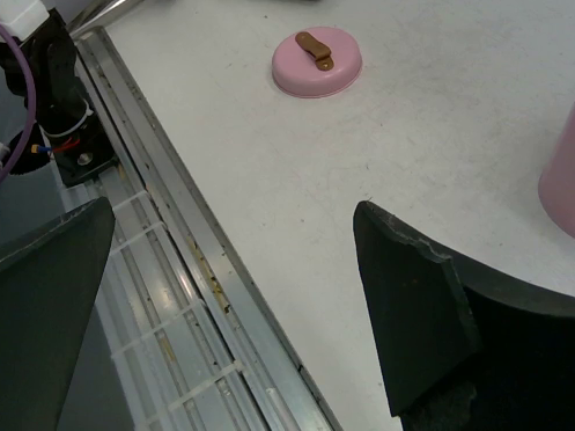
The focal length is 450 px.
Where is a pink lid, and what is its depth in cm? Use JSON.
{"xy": [295, 72], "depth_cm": 53.2}
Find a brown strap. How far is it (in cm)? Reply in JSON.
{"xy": [309, 43], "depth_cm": 54.8}
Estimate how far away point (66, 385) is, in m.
0.12
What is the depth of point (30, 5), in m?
0.47
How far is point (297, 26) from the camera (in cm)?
62.4
